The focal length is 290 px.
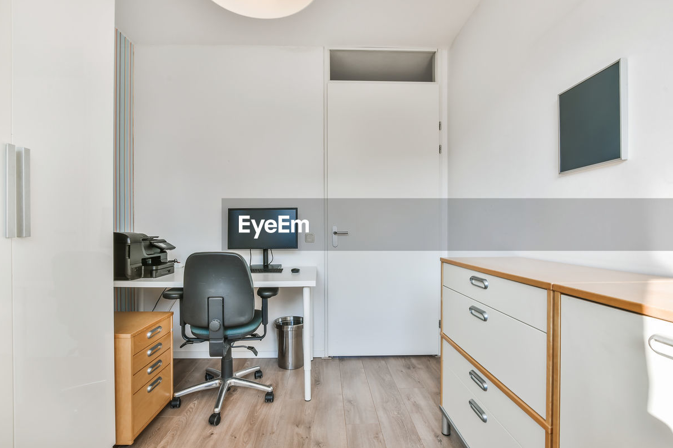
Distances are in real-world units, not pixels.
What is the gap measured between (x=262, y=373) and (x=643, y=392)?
7.27ft

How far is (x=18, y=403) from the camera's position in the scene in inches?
39.4

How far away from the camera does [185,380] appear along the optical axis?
222 centimetres

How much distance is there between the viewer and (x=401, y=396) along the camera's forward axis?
80.1 inches

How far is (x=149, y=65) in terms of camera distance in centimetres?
258

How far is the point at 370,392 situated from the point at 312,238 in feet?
4.27

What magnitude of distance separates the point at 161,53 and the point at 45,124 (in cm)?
192

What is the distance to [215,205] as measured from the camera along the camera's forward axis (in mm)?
2617

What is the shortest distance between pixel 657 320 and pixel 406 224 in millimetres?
2077

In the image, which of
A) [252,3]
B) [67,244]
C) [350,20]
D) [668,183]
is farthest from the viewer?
[350,20]

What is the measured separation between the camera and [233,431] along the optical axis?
5.44 feet

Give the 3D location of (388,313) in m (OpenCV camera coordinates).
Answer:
(0.47, 0.82, 2.68)

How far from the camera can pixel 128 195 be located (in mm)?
2503

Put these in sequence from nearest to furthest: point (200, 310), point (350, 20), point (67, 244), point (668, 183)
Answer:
point (668, 183)
point (67, 244)
point (200, 310)
point (350, 20)

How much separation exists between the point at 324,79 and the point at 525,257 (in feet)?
7.03

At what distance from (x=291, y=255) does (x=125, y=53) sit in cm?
225

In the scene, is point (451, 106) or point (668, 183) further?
point (451, 106)

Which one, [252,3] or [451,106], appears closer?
[252,3]

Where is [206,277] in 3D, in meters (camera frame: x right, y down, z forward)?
(-0.79, 0.33, 1.75)

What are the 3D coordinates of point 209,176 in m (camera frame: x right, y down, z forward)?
(-1.16, -0.43, 2.62)

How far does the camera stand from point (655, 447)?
2.07 ft

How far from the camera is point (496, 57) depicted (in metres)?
1.95

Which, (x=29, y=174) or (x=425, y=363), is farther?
(x=425, y=363)
